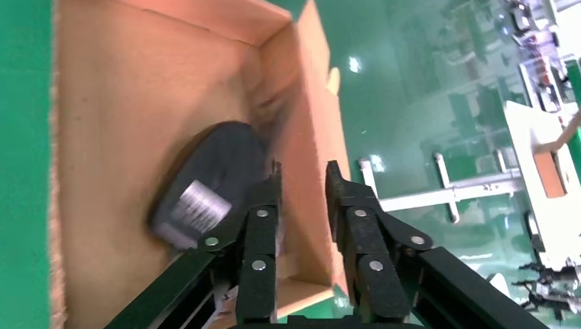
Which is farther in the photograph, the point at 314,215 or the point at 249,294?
the point at 314,215

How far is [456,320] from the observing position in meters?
0.083

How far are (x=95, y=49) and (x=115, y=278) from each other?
0.534 feet

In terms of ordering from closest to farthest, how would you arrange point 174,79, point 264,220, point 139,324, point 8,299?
point 139,324 < point 264,220 < point 8,299 < point 174,79

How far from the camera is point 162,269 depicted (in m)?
0.237

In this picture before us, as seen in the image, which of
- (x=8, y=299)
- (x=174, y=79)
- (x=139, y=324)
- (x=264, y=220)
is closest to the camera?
(x=139, y=324)

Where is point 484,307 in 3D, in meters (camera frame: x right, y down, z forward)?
(0.044, 0.032, 0.075)

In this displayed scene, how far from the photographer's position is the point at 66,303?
0.194m

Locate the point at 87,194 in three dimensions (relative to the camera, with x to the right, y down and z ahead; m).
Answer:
(-0.133, 0.020, 0.214)

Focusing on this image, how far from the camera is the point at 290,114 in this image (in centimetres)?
31.5

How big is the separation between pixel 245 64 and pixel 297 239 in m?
0.181

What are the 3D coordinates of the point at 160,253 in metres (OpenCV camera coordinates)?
(-0.094, 0.065, 0.239)

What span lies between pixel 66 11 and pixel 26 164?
11.5 centimetres

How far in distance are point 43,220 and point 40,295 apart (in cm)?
4.3

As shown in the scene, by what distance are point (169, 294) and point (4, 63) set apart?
21.5 centimetres

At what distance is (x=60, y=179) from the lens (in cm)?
20.6

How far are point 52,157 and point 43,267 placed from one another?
6.7 cm

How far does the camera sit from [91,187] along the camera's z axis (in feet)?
0.713

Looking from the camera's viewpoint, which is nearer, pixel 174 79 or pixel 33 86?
pixel 33 86

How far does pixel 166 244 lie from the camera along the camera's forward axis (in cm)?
24.2

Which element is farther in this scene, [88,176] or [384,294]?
[88,176]

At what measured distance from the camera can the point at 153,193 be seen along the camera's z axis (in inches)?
9.64

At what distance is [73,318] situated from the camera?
0.195 meters
